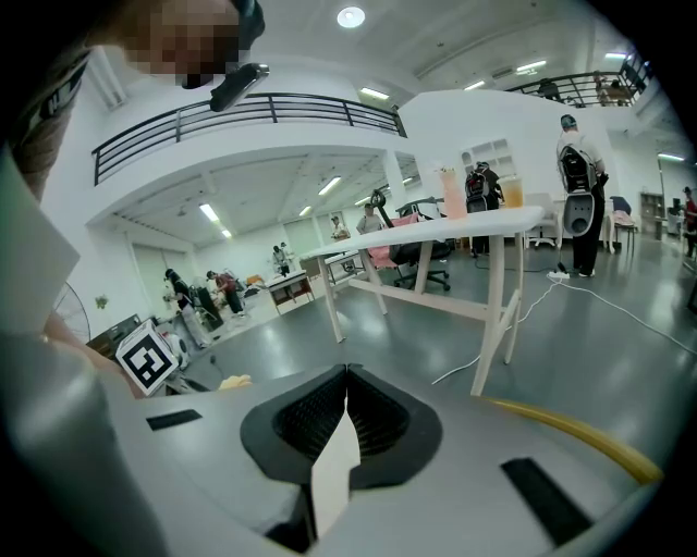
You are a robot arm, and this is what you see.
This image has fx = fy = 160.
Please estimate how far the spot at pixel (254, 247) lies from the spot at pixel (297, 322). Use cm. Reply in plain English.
The distance separating the spot at pixel (254, 247) and the spot at pixel (297, 322) is roughly 438.7 centimeters.

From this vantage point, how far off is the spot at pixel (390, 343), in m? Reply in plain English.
The spot at pixel (390, 343) lies at roughly 1.083 meters from the camera.

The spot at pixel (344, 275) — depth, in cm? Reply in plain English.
The camera sees the spot at pixel (344, 275) at a depth of 272.6 centimeters.

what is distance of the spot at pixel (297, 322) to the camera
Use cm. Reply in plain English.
The distance from the camera to the spot at pixel (297, 322) is 181.9 centimeters.

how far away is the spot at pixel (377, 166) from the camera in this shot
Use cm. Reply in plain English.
The spot at pixel (377, 166) is at a depth of 373.5 centimeters.

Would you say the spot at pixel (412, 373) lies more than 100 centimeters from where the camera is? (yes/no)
no

